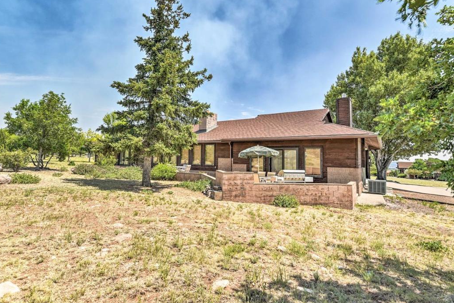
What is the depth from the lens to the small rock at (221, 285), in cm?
326.2
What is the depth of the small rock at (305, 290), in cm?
322.5
